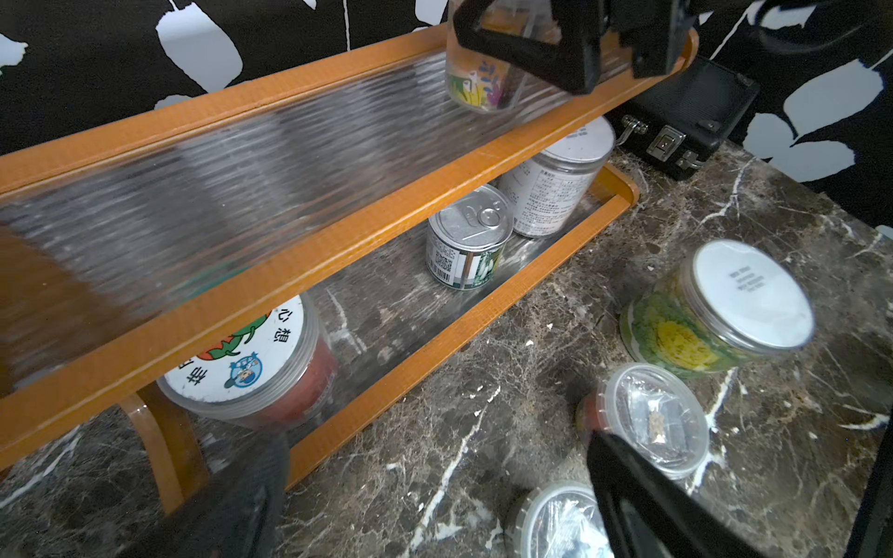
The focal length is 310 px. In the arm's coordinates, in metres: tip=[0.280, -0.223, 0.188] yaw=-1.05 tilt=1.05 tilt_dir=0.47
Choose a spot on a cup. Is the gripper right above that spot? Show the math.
Cup: at (483, 83)
Spot straight below the gripper: (420, 474)
Gap right in the picture: about 0.026 m
Gap up in the picture: about 0.181 m
Picture right, in the arm's axes = (cos(yaw), sin(yaw)) = (cos(-1.05), sin(-1.05)) = (0.498, -0.867)
Picture up, in the arm's axes = (-sin(yaw), cos(yaw)) = (0.867, 0.498)
Move = gap right * picture right + gap up * picture up = 0.026 * (0.498, -0.867) + 0.181 * (0.867, 0.498) = (0.170, 0.068) m
Goal = tip + move = (0.280, -0.223) + (0.170, 0.068) = (0.450, -0.155) m
Length of the move = sqrt(0.170^2 + 0.068^2) = 0.183 m
Lined up (within 0.02 m)? 0.183 >= 0.02, so no
